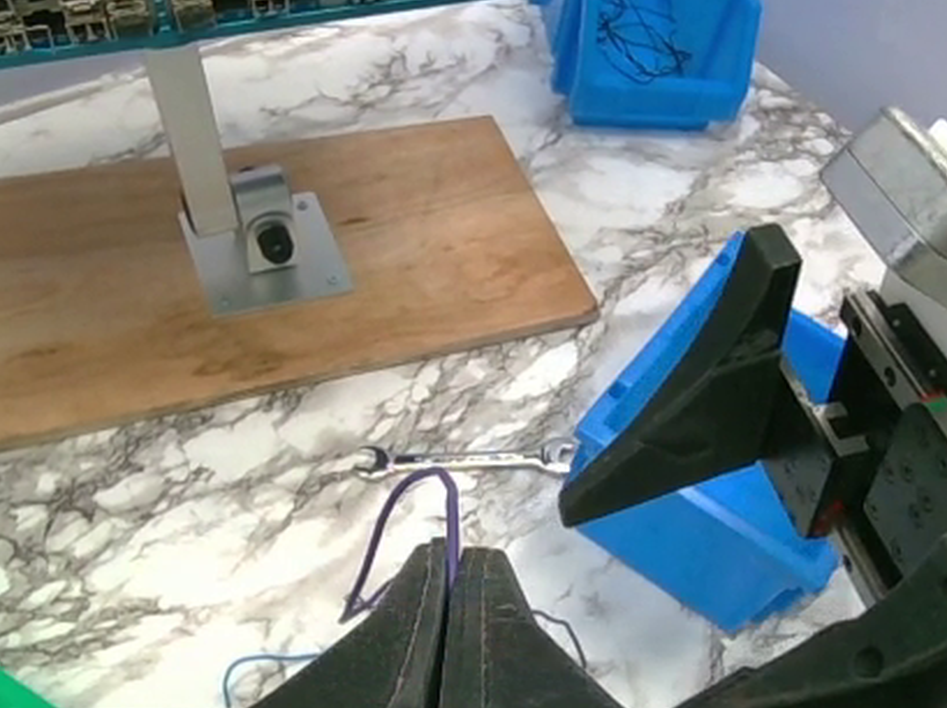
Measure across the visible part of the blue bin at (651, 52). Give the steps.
True size: about 17.3 cm
Edge pixels: (555, 77), (758, 29)
Apparent size = sqrt((758 - 555)^2 + (77 - 29)^2) = 209 px
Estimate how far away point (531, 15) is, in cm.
87.4
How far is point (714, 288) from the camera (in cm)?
55.8
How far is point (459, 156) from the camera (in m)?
0.729
